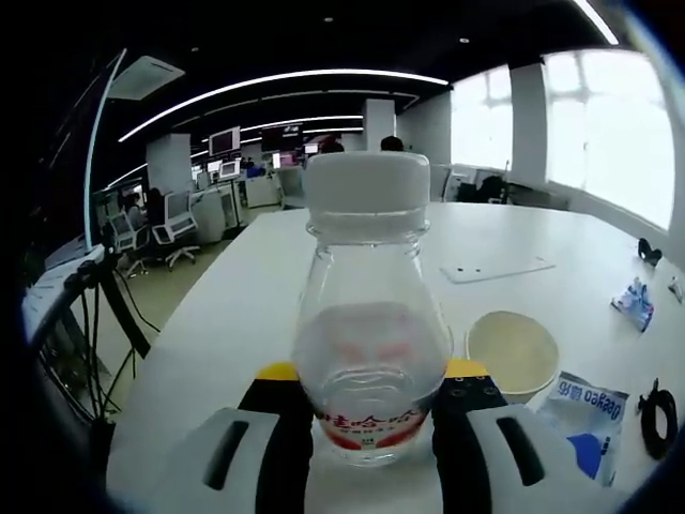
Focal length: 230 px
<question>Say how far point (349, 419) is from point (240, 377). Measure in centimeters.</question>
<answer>The vector from point (349, 419) to point (240, 377) has a length of 17.1 centimeters.</answer>
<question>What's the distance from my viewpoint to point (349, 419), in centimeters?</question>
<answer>Point (349, 419) lies at roughly 6.7 centimeters from the camera.</answer>
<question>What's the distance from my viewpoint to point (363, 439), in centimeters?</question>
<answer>Point (363, 439) sits 7.2 centimeters from the camera.</answer>
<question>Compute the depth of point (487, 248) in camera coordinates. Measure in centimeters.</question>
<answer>The estimated depth of point (487, 248) from the camera is 44.8 centimeters.</answer>
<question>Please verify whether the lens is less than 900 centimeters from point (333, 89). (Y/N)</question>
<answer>Y</answer>
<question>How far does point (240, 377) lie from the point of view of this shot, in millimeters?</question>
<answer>The distance from the camera to point (240, 377) is 178 millimeters.</answer>
